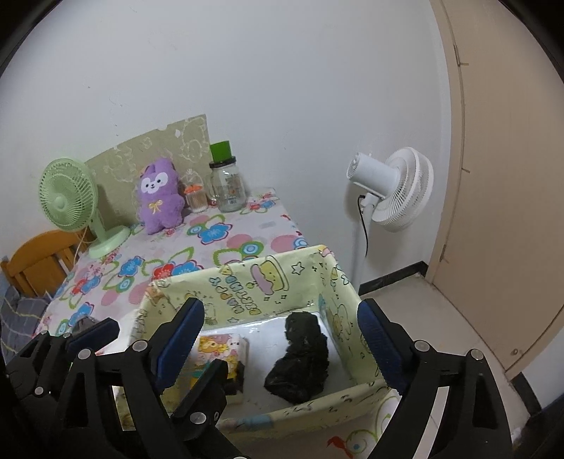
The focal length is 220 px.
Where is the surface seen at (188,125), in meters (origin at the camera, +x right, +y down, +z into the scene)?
(-0.279, -0.352, 0.550)

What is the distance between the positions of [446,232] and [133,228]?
142.1cm

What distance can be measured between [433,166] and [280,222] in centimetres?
86.9

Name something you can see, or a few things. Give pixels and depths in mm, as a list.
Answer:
- box [247, 282]: 220 mm

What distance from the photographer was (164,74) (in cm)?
43.8

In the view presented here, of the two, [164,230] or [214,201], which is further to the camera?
[214,201]

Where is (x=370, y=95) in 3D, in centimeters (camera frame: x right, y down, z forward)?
(32.7, -52.9, 60.8)

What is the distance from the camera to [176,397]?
0.517 ft

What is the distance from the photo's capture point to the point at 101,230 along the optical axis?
512mm

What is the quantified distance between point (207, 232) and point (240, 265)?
316 mm

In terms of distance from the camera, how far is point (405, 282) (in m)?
1.180

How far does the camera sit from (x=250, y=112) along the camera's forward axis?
0.575 metres

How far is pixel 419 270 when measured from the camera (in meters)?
1.174

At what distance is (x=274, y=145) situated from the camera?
647 millimetres

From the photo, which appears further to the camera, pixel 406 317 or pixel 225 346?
pixel 406 317

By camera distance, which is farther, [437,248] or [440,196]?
[437,248]

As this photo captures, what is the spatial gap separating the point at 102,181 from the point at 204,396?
31.13 inches

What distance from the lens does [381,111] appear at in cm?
64.5
